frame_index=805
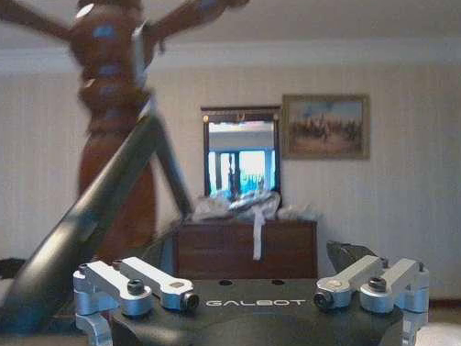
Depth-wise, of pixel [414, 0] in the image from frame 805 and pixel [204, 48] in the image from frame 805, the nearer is pixel [414, 0] in the image from frame 805.
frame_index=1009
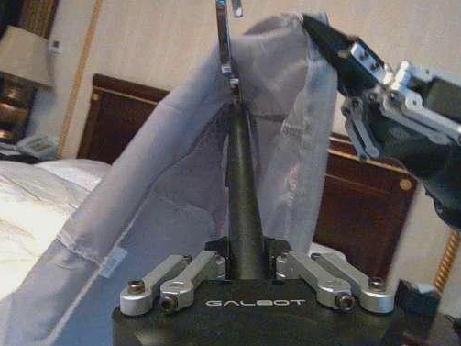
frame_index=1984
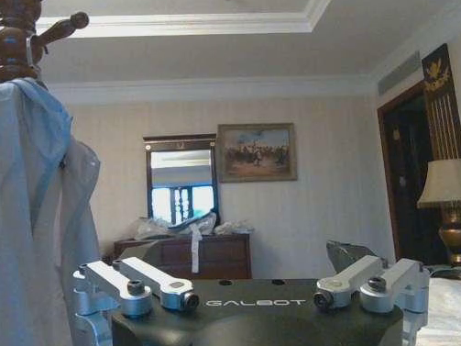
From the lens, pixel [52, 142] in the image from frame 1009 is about 2.32 m away.
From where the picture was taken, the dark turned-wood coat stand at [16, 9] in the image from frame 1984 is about 0.67 m away.
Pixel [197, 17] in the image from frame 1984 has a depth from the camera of 2.88 m.
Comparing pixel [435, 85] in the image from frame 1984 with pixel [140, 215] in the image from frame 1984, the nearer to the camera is pixel [435, 85] in the image from frame 1984.
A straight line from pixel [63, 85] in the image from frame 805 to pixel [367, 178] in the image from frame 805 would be 3.07 m long.
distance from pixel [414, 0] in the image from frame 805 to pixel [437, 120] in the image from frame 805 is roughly 1.24 m
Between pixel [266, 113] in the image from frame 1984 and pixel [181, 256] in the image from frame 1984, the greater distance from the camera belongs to pixel [266, 113] in the image from frame 1984.
